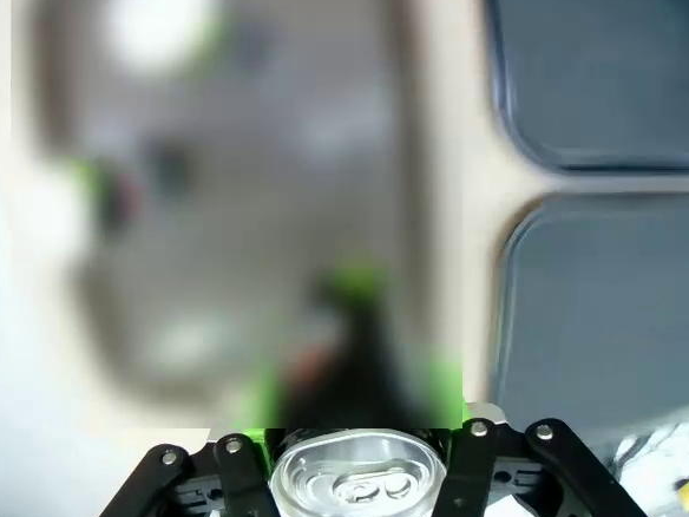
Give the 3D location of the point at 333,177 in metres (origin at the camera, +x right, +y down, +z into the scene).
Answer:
(-0.008, -0.055, 0.287)

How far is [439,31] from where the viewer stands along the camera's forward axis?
0.251 meters

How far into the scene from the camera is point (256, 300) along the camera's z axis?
0.324 meters

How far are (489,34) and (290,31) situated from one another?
5.21 inches

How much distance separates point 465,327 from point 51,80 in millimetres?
391

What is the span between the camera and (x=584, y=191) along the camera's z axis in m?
0.283

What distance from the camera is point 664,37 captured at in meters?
0.232

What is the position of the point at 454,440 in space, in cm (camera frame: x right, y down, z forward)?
(3.0, 4.9, 10.5)

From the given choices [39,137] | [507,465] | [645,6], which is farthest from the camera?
[39,137]

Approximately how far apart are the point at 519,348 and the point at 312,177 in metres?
0.217

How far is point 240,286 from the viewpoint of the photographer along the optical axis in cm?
32.0

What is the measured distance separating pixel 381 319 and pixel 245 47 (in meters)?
0.220

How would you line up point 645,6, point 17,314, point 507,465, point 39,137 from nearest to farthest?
point 507,465 → point 645,6 → point 39,137 → point 17,314

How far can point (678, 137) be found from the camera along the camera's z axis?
25.9 centimetres

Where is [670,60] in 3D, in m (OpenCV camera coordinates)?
(0.257, -0.154, 0.238)

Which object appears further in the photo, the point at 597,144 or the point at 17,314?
the point at 17,314

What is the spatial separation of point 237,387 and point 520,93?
0.327 m

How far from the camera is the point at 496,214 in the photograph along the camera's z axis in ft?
0.963

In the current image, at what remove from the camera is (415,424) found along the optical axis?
11.6cm

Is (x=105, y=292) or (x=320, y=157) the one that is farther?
(x=105, y=292)

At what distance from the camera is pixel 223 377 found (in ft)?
1.162

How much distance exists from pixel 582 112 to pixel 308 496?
292mm

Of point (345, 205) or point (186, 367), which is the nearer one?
point (345, 205)
